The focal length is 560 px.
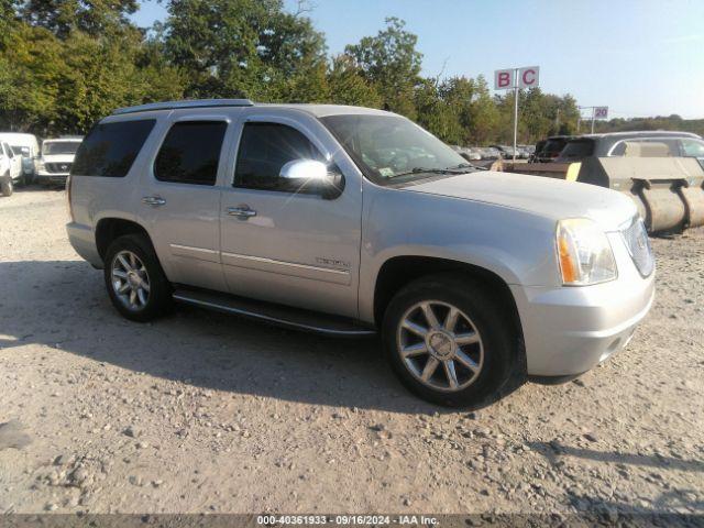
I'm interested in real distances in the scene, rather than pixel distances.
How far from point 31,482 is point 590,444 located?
295 cm

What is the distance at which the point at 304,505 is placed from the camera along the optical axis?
103 inches

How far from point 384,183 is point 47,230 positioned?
893 centimetres

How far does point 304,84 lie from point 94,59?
883 centimetres

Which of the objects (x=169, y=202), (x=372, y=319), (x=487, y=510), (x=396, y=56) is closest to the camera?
(x=487, y=510)

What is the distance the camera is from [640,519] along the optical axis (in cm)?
247

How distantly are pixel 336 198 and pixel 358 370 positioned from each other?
1.29m

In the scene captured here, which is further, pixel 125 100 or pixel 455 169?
pixel 125 100

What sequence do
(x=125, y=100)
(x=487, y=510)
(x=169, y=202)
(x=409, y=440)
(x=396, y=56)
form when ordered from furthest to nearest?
(x=396, y=56) > (x=125, y=100) > (x=169, y=202) > (x=409, y=440) > (x=487, y=510)

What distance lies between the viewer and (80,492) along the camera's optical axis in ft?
9.04

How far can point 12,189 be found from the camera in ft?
62.6

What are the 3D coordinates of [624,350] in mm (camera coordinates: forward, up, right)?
(4234, -656, 2069)

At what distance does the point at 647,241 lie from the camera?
3.74m

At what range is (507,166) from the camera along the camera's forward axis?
8.40 meters

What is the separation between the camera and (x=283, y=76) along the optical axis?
3425 cm

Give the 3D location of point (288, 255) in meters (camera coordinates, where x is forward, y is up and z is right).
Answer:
(3.96, 0.06, -0.45)

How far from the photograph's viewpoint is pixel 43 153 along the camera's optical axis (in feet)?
63.0

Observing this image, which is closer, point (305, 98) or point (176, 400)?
point (176, 400)

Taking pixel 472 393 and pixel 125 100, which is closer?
pixel 472 393

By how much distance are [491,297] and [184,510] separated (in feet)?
6.50

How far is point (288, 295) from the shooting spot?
13.5 ft

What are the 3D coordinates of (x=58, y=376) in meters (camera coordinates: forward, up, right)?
(4.06, -0.82, -2.14)

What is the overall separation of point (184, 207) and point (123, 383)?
57.4 inches
